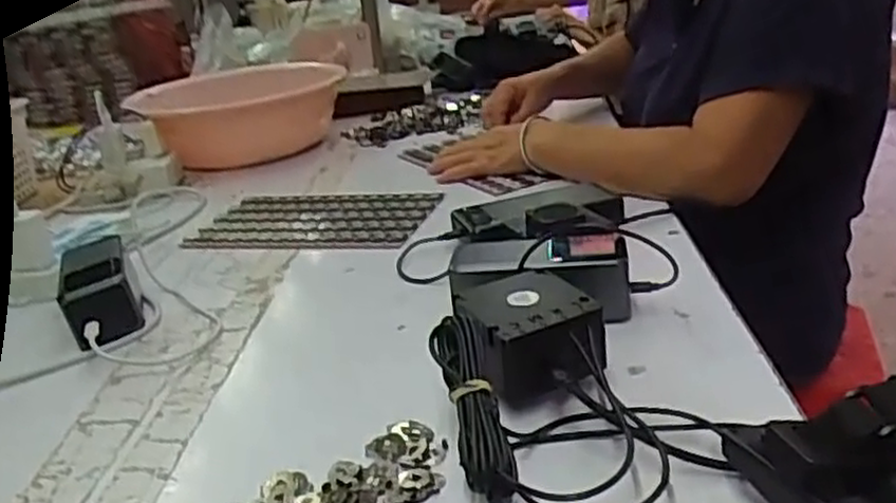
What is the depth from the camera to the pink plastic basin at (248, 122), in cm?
123.2
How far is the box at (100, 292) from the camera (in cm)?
68.8
